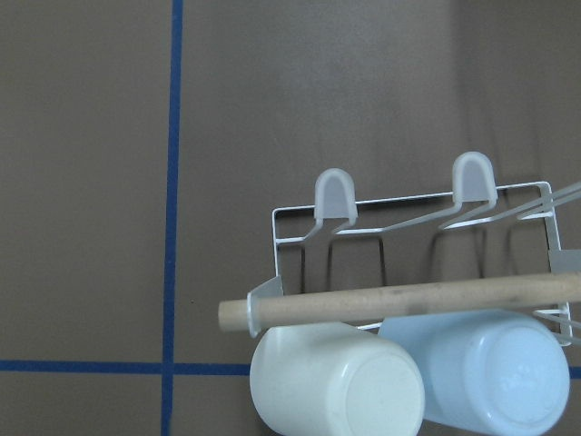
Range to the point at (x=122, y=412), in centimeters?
About 36.2 cm.
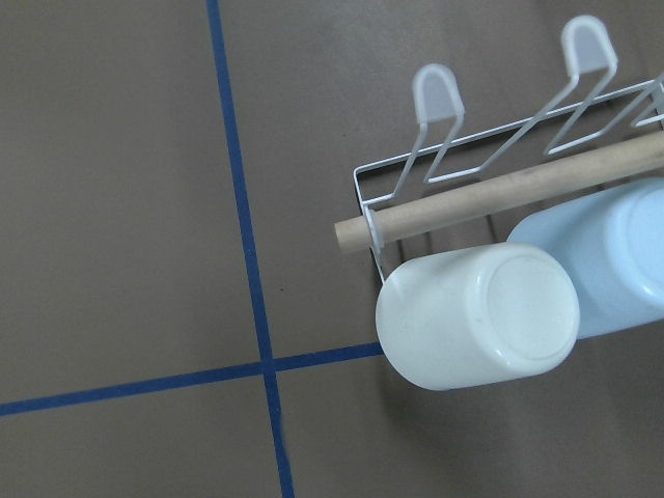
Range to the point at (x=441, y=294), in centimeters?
About 21.6 cm.
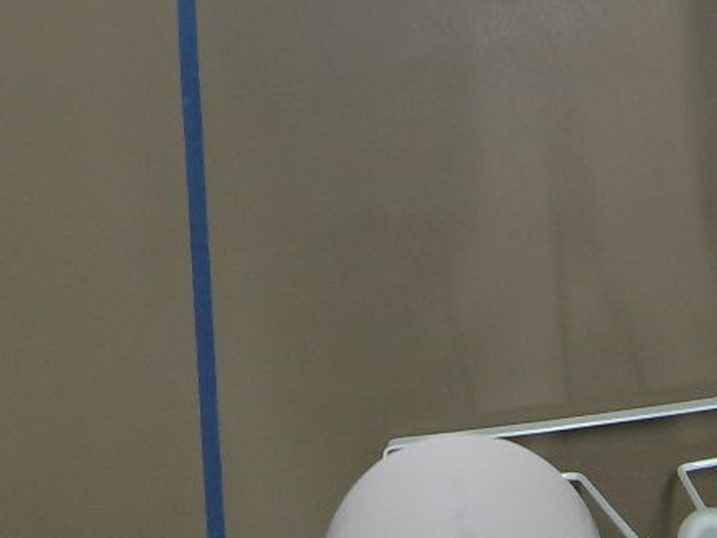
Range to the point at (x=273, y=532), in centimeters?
About 39.1 cm.
